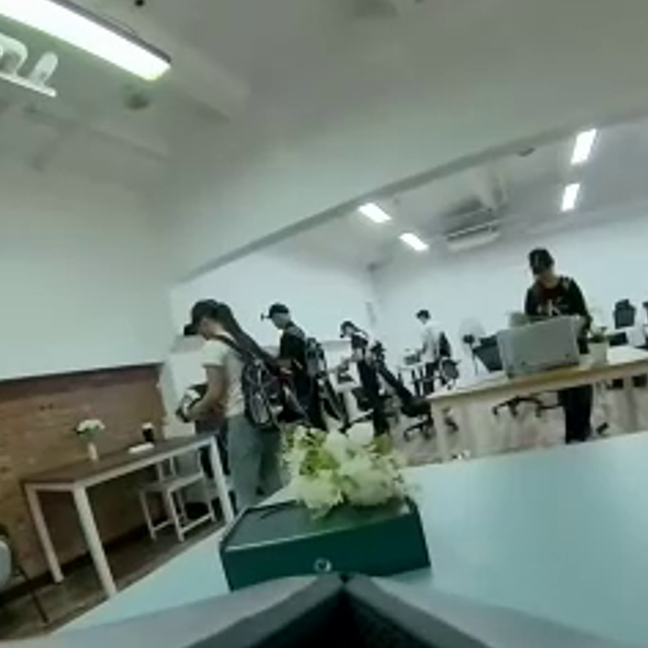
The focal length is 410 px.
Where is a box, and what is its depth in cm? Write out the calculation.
Position in the image: (278, 542)
Endpoints: (220, 549), (420, 531)
Apparent size = √((420 - 220)² + (549 - 531)²) = 201 px
Physical size ≈ 23.0 cm
Depth = focal length · physical size / apparent size = 410 · 23.0 / 201 = 46.9 cm
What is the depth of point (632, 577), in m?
0.312
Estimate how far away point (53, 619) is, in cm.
183.5
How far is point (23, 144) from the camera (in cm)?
236.8
